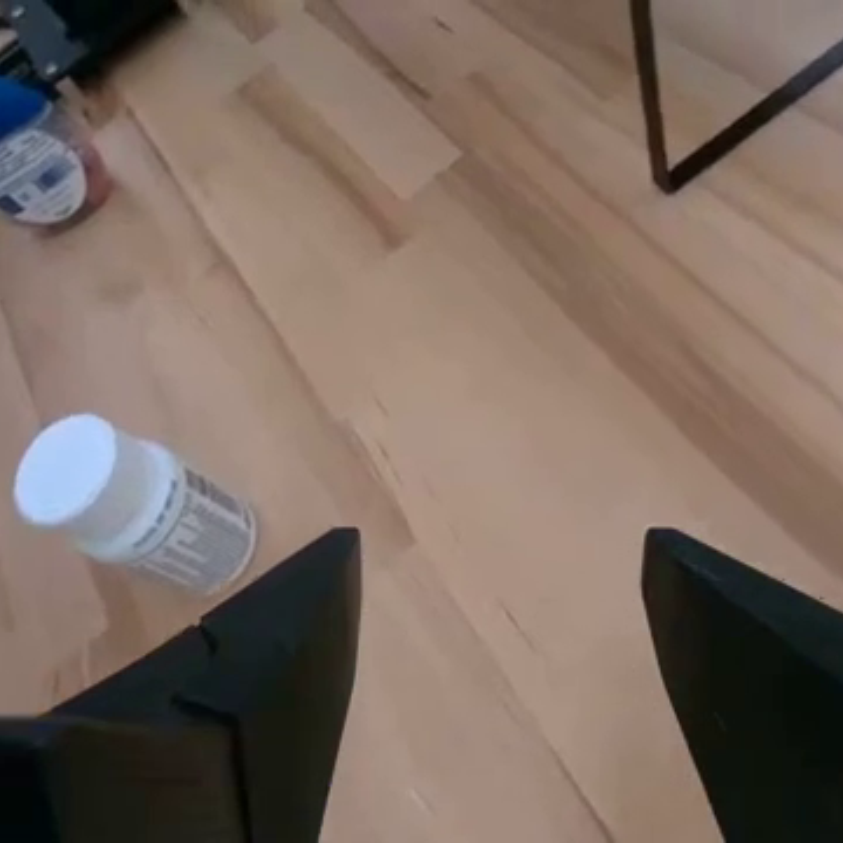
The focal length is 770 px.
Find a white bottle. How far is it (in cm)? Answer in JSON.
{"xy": [108, 490], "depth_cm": 26.5}
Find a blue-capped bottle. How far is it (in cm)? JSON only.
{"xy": [10, 144], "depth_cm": 43.4}
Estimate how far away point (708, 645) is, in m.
0.09
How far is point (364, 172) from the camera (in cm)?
42.4
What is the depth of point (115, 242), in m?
0.47
